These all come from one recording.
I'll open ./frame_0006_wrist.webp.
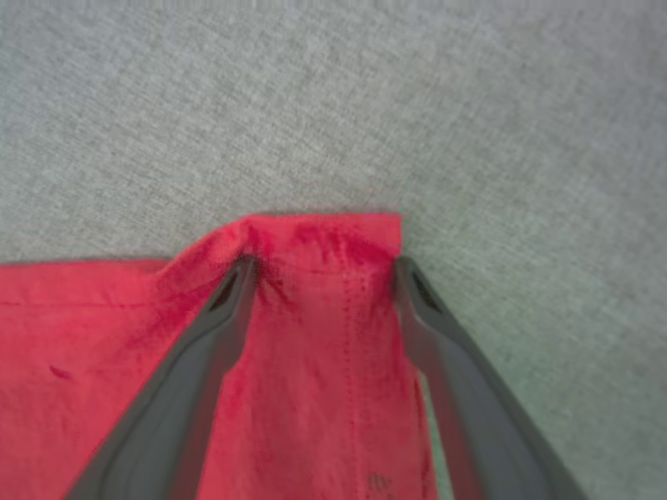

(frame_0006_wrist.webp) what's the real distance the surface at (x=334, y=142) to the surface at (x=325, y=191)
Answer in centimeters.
roughly 1.3cm
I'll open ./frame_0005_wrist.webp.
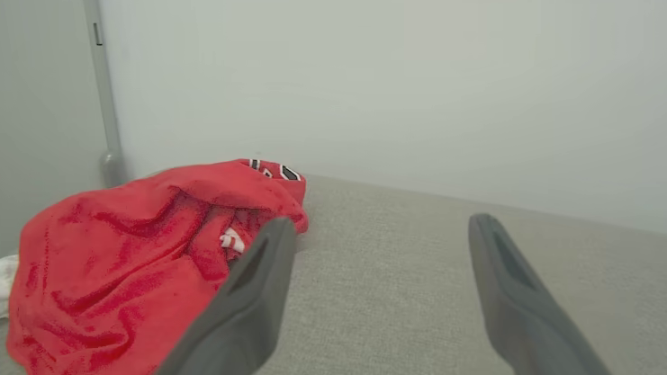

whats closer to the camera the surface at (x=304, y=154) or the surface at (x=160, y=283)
the surface at (x=160, y=283)
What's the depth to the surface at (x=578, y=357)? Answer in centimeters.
roughly 6.0cm
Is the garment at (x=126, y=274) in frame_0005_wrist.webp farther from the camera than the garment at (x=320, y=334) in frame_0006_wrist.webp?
yes
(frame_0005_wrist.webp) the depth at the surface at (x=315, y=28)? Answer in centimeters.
roughly 68.5cm
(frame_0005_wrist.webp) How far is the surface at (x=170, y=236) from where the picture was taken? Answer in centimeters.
roughly 34.9cm
